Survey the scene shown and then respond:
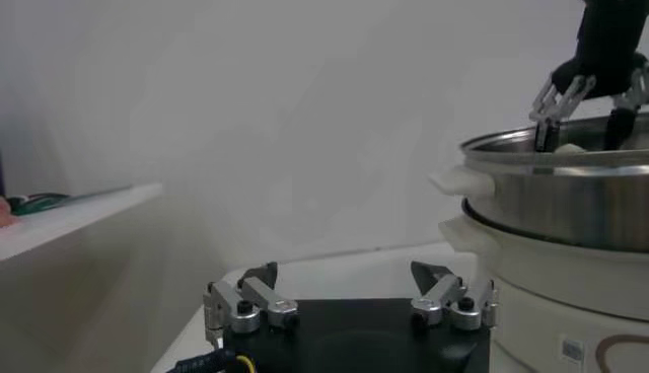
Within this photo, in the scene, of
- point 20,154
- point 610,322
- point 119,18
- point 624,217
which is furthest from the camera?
point 20,154

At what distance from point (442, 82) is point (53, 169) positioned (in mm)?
800

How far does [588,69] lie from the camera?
13.55 inches

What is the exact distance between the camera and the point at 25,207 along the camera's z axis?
0.531 meters

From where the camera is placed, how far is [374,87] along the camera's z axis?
0.625 meters

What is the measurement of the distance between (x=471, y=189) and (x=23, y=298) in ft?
3.172

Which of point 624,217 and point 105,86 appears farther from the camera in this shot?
point 105,86

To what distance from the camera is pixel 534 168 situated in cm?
26.5

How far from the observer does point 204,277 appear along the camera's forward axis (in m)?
0.722

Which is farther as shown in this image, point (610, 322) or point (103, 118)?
point (103, 118)

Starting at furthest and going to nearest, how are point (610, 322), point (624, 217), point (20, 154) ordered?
point (20, 154) > point (610, 322) > point (624, 217)

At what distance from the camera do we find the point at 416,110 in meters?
0.631

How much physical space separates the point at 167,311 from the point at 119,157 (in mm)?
353

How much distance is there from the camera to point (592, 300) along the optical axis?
0.838 ft

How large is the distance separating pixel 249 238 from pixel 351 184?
0.788ft

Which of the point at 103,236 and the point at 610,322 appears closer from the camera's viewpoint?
the point at 610,322

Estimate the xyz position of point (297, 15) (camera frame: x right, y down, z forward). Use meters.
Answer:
(-0.055, -0.317, 0.604)

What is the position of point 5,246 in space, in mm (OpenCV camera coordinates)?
(-317, 56, 325)

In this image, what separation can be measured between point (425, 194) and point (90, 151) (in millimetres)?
682

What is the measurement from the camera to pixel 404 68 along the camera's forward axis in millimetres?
616

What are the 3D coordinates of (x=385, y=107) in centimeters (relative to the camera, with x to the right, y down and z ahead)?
(11.0, -15.5, 63.2)

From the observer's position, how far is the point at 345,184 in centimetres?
66.6

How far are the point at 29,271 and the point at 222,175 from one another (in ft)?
1.644
